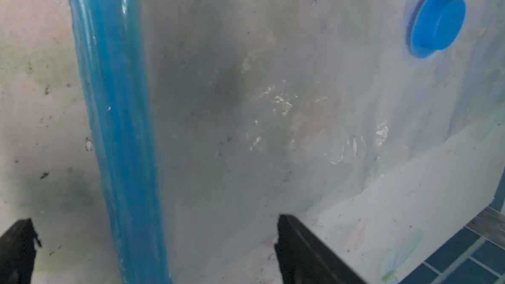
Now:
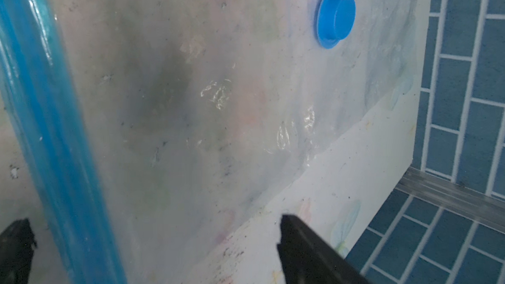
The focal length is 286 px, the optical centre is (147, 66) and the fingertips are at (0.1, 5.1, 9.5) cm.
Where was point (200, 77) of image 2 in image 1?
[276, 76]
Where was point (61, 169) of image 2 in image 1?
[123, 142]
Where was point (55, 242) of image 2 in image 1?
[107, 212]
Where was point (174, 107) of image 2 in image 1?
[244, 104]
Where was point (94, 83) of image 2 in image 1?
[172, 69]
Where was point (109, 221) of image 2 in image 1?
[161, 202]
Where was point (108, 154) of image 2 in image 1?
[173, 139]
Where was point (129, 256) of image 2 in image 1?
[173, 239]
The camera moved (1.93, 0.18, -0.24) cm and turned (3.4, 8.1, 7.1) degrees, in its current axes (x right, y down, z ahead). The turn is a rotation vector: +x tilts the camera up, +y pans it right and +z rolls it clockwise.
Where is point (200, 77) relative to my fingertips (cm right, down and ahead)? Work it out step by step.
In image 1: (276, 76)
Lens distortion: small
Corrected for the turn = (276, 76) rotated by (-3.4, -8.1, -7.1) degrees = (232, 79)
Shift in x = 232 - 200 = 32 px
Pixels from centre = 232 - 147 = 85 px
Depth = (focal length * move right - pixels from centre * move ahead) / shift = (286 * 1.93 - 85 * (-0.24)) / 32 = (551.98 - (-20.4)) / 32 = 572.38 / 32 = 17.9 cm
Right of the camera = (x - centre x) * depth / focal length = (200 - 147) * 17.9 / 286 = 3.3 cm
Down from the camera = (y - centre y) * depth / focal length = (77 - 66) * 17.9 / 286 = 0.7 cm
Offset = (right, down, depth) - fingertips = (3.3, 0.7, 17.9) - (0.1, 5.1, 9.5) = (3.2, -4.4, 8.4) cm
Would closing now pinch that exact spot? no
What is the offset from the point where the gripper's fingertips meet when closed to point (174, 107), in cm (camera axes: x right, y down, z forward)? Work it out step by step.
In image 1: (244, 104)
Lens distortion: small
Corrected for the turn = (244, 104) rotated by (-3.4, -8.1, -7.1) degrees = (206, 110)
Shift in x = 206 - 174 = 32 px
Pixels from centre = 206 - 147 = 59 px
Depth = (focal length * move right - pixels from centre * move ahead) / shift = (286 * 1.93 - 59 * (-0.24)) / 32 = (551.98 - (-14.16)) / 32 = 566.14 / 32 = 17.7 cm
Right of the camera = (x - centre x) * depth / focal length = (174 - 147) * 17.7 / 286 = 1.7 cm
Down from the camera = (y - centre y) * depth / focal length = (107 - 66) * 17.7 / 286 = 2.5 cm
Offset = (right, down, depth) - fingertips = (1.7, 2.5, 17.7) - (0.1, 5.1, 9.5) = (1.6, -2.6, 8.2) cm
Would closing now pinch that exact spot? no
